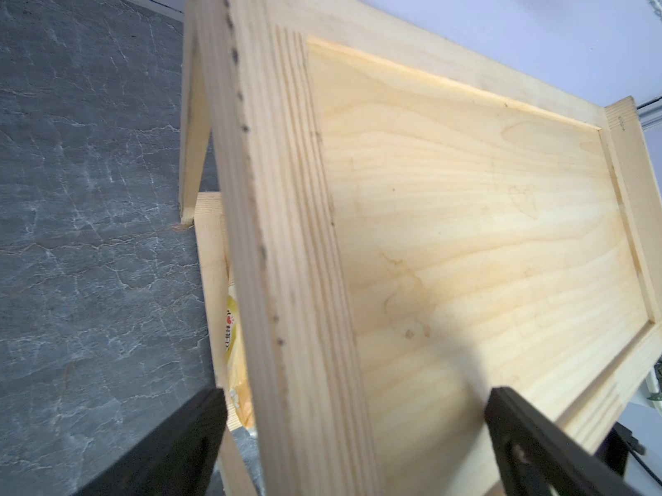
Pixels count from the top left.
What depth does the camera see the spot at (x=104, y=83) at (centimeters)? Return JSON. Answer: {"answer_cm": 24.6}
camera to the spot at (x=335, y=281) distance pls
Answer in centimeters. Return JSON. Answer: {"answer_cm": 6.7}
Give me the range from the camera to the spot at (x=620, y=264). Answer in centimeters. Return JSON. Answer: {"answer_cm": 18.3}
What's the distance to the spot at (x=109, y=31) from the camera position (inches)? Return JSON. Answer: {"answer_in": 10.0}
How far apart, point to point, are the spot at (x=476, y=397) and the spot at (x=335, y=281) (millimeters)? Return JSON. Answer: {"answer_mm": 72}
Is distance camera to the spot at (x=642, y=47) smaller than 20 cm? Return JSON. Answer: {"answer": false}
